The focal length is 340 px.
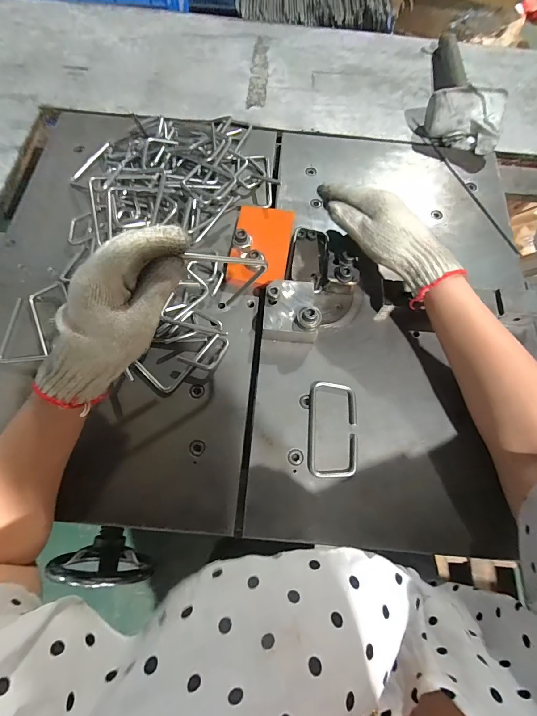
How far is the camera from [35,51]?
1.988 ft

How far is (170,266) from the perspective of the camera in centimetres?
27.4

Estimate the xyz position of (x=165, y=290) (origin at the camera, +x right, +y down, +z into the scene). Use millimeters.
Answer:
(-84, -55, 274)

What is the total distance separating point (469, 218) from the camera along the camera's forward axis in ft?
1.677

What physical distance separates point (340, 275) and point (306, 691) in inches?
14.69

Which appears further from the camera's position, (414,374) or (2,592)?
(414,374)

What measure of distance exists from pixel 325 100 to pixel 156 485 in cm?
68.1

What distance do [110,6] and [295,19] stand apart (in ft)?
2.983

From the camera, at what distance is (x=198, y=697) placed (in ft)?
0.539

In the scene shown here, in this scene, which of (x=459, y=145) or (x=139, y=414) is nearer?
(x=139, y=414)

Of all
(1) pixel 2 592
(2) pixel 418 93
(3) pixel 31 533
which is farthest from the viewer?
(2) pixel 418 93

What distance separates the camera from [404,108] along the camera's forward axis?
59.2 centimetres

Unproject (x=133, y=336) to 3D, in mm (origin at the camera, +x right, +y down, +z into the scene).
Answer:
(-107, -17, 266)

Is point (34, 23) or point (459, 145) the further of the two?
point (34, 23)

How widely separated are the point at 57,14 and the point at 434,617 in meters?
1.095

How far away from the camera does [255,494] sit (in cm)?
35.1

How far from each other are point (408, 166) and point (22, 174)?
1.968 ft

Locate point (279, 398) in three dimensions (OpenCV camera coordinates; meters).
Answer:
(0.013, 0.048, 0.390)

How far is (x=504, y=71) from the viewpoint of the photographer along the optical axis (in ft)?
2.196

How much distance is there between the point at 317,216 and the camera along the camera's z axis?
48.6 cm

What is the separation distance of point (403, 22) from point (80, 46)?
77.87 inches

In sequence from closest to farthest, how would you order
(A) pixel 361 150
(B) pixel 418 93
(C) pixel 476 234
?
(C) pixel 476 234
(A) pixel 361 150
(B) pixel 418 93

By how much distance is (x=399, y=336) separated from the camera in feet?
1.387
